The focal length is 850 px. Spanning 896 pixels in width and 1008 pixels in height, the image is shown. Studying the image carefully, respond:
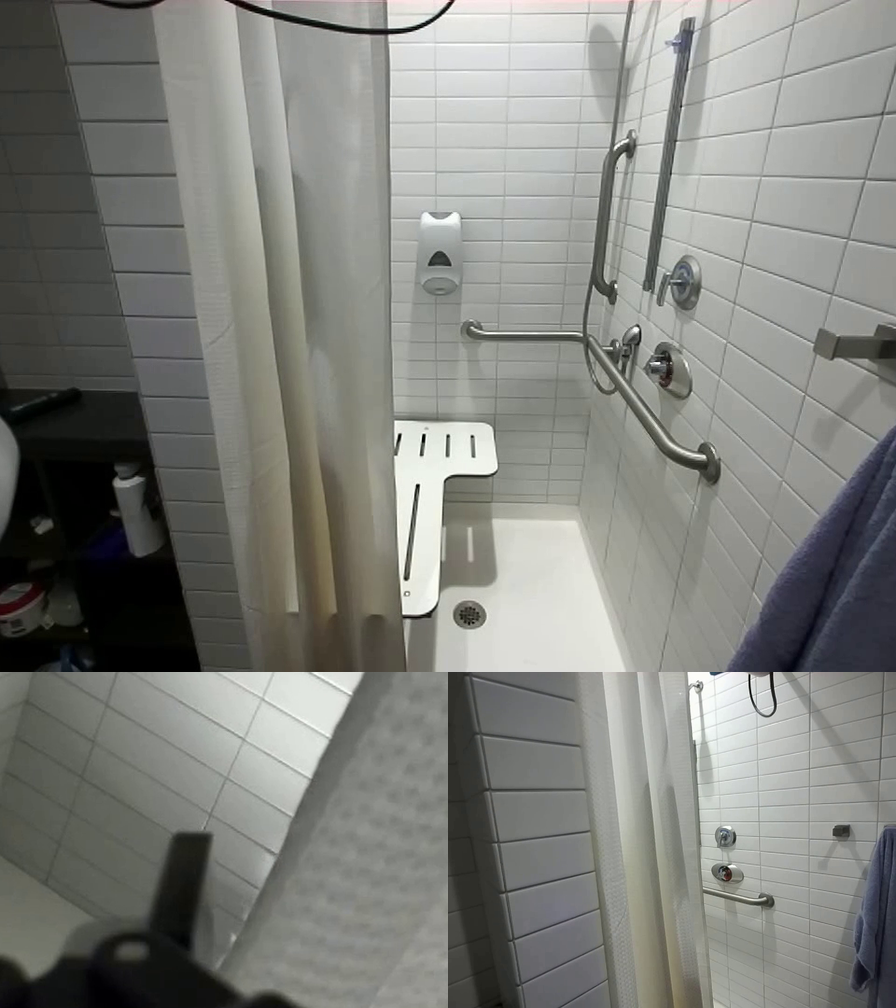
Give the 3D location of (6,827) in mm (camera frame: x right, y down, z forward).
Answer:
(-392, -24, 1578)

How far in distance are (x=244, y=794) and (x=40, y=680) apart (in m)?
0.389

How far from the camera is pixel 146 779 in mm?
1399

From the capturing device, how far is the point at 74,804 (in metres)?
1.489

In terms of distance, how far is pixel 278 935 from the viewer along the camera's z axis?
0.235 metres

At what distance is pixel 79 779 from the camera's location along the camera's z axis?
1.458 meters

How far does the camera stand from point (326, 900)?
0.230 m

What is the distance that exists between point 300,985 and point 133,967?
0.481 ft

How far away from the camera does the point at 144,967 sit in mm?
112

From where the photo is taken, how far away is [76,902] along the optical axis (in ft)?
5.209

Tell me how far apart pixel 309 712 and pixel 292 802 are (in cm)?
15.0

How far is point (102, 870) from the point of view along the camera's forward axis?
1.527 meters

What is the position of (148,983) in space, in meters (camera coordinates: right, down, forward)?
(-0.009, 0.018, 0.109)

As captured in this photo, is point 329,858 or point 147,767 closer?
point 329,858

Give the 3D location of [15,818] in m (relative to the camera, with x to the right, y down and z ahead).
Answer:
(-0.372, -0.041, 1.559)

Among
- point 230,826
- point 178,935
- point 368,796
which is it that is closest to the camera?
point 178,935

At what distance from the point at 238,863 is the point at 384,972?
113.9cm

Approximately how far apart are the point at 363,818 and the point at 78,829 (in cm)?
133.2

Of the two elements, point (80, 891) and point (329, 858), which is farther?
point (80, 891)

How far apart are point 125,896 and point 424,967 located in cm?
128.2

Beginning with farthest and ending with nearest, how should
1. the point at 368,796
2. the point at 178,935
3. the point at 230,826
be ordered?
the point at 230,826, the point at 368,796, the point at 178,935

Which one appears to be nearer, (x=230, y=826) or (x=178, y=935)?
(x=178, y=935)

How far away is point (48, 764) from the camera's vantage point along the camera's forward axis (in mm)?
1472
